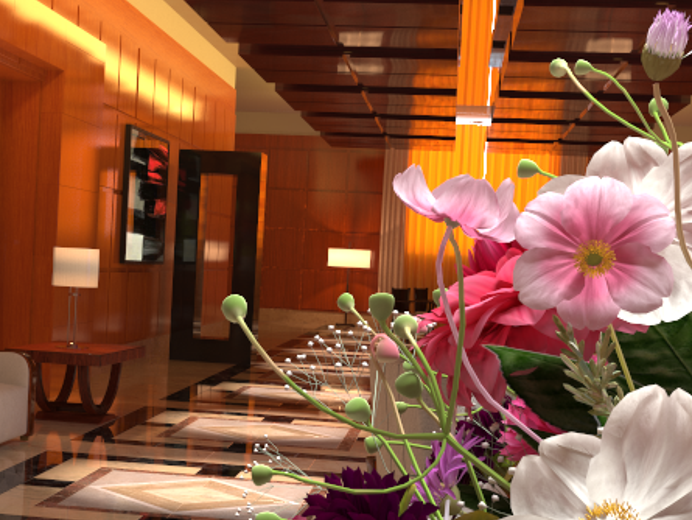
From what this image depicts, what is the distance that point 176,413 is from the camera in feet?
35.6

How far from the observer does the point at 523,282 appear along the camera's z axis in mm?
448

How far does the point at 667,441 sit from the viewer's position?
1.19ft

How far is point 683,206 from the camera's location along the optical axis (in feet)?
1.78

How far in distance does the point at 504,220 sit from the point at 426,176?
27081mm

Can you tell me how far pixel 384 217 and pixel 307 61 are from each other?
13.5 meters

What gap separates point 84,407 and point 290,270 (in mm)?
17976

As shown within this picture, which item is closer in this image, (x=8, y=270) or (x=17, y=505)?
(x=17, y=505)

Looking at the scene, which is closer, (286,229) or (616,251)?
(616,251)

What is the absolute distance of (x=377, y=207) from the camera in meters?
27.6

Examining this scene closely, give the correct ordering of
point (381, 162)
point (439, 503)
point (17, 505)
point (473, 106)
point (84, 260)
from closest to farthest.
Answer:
point (439, 503) → point (17, 505) → point (84, 260) → point (473, 106) → point (381, 162)

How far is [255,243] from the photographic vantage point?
1614cm

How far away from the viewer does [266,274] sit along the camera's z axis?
27.8 metres

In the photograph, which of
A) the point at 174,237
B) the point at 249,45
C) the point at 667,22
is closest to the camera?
the point at 667,22

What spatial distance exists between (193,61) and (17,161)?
22.1 feet

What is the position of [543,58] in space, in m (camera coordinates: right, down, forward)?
(1.88, -1.93, 13.60)

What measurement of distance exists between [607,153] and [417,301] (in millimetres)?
22527

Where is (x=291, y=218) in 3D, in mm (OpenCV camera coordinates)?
(-1107, -824, 27763)

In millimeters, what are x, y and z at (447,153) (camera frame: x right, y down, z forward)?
(1951, -2076, 27430)

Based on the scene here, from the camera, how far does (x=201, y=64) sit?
724 inches

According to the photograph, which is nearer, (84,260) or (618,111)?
(84,260)

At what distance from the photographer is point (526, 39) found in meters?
12.3

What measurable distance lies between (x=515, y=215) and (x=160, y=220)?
15.6m
